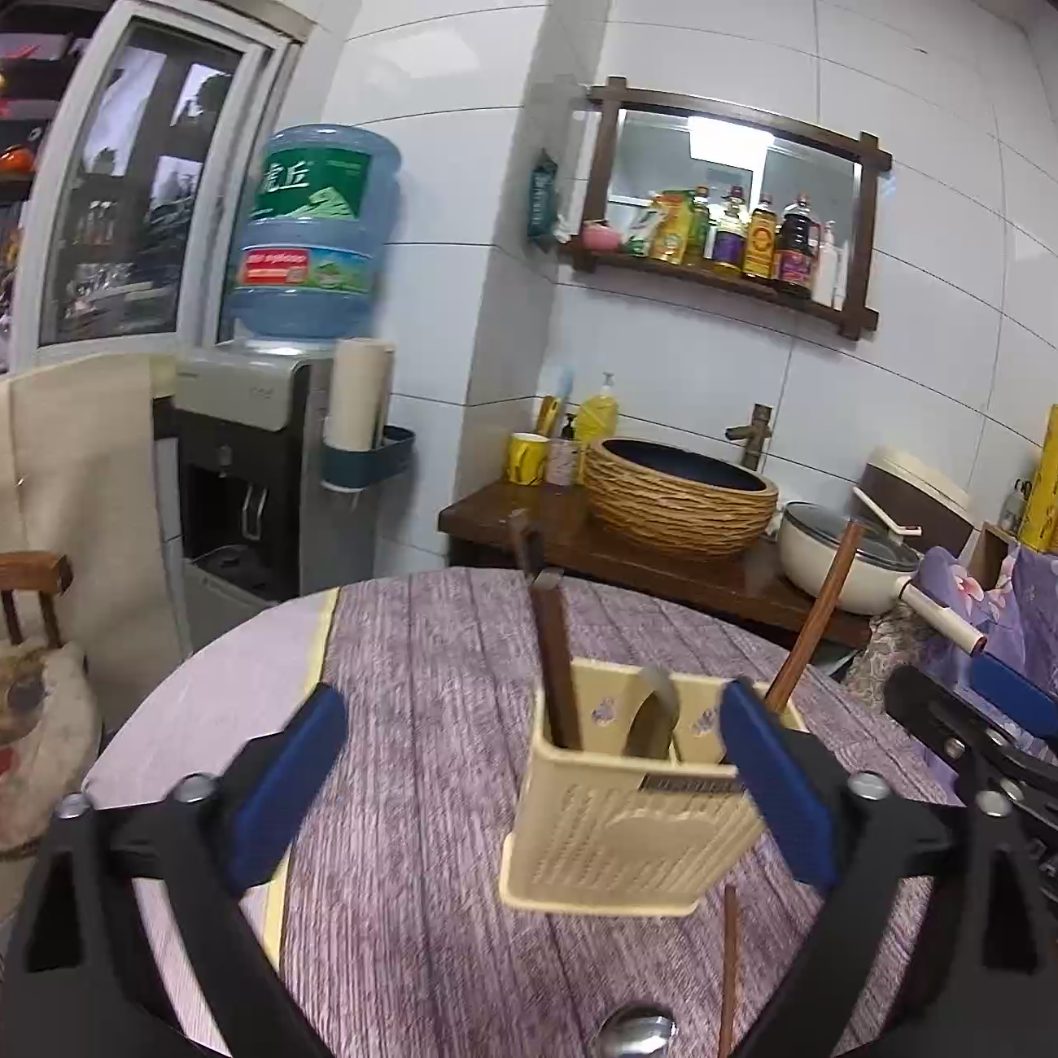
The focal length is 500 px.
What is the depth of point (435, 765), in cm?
35.1
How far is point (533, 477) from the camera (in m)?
1.11
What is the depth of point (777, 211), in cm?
84.9
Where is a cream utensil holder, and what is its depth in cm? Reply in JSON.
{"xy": [610, 832], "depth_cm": 20.9}
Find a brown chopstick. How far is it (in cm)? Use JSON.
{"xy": [845, 553], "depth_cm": 23.9}
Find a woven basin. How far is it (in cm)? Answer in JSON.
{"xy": [678, 501], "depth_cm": 76.9}
